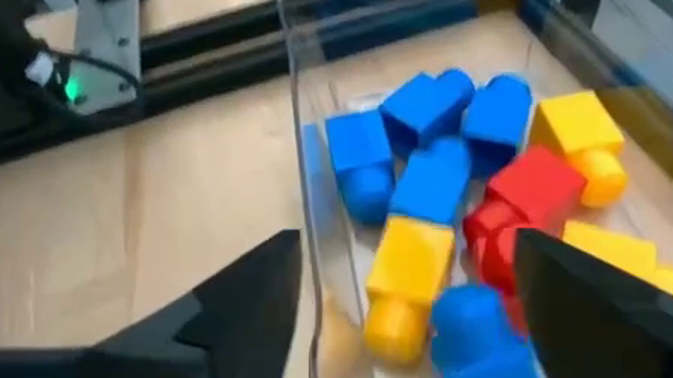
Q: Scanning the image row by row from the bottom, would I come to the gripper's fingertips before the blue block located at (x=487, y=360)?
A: No.
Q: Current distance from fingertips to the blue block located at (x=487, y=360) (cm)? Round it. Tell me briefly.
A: approx 8 cm
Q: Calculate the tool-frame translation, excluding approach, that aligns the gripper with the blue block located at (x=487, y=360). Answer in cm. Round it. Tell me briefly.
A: You'd move 3 cm to the right and 7 cm down.
